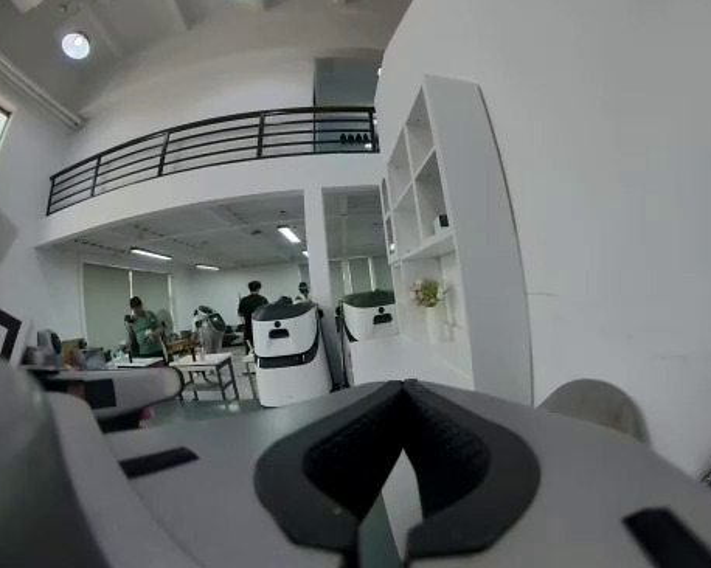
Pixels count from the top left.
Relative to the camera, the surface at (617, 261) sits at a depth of 0.332 meters.
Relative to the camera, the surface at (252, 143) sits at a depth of 2.853 meters.
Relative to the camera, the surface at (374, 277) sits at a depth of 6.488 meters.
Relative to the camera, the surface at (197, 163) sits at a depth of 2.798 meters.
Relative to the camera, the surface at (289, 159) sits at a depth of 2.674 meters.
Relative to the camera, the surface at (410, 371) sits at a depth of 0.901 meters.
